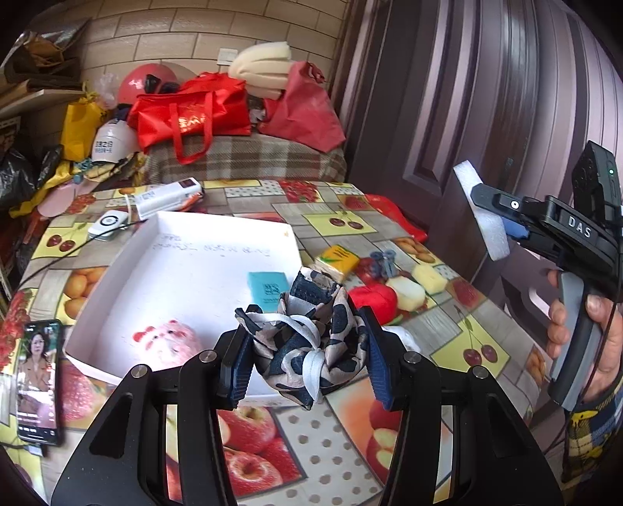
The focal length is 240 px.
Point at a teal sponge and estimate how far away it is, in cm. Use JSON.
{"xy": [269, 290], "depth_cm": 27.4}
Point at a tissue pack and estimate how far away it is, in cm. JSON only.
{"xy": [336, 260], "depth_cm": 36.8}
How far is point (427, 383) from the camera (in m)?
0.061
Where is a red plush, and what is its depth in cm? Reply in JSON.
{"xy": [370, 297], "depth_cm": 27.0}
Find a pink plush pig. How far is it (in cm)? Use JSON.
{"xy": [171, 343], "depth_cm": 16.9}
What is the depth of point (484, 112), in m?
0.514
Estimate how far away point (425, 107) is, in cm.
72.6
